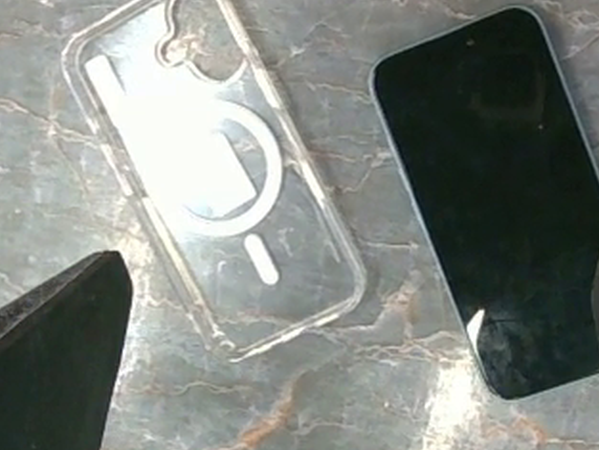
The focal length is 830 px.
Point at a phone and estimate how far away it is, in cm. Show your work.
Location: (479, 115)
Edges: (448, 32), (577, 378)
Size in the image = √((577 - 448)² + (378 - 32)²) = 369 px
Actual size ≈ 14.4 cm
Depth = focal length · actual size / size in the image = 830 · 14.4 / 369 = 32.4 cm
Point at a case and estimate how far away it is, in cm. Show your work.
Location: (198, 133)
Edges: (130, 4), (303, 331)
Size in the image = √((303 - 130)² + (331 - 4)²) = 370 px
Actual size ≈ 15.4 cm
Depth = focal length · actual size / size in the image = 830 · 15.4 / 370 = 34.5 cm
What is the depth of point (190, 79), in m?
0.342
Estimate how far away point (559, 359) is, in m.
0.323
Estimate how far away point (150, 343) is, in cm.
35.5
